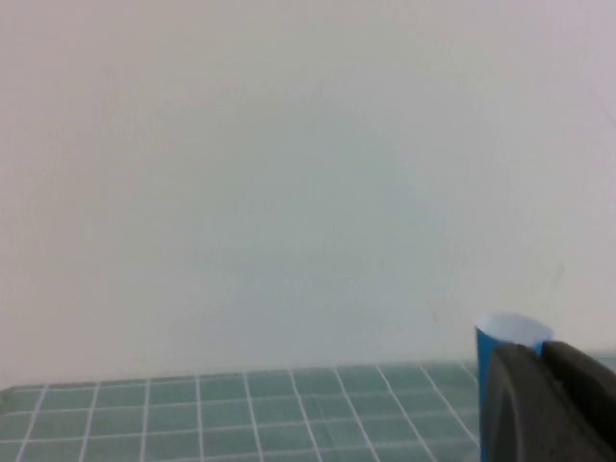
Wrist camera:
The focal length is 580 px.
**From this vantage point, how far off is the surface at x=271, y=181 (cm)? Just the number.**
57.4

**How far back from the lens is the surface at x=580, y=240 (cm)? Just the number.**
67.0

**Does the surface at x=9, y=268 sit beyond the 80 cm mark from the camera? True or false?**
False

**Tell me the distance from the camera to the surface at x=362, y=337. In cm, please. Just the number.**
64.8

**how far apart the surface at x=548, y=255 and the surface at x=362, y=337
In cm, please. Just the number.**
23.1

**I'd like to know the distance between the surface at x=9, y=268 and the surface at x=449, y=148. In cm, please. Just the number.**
44.3

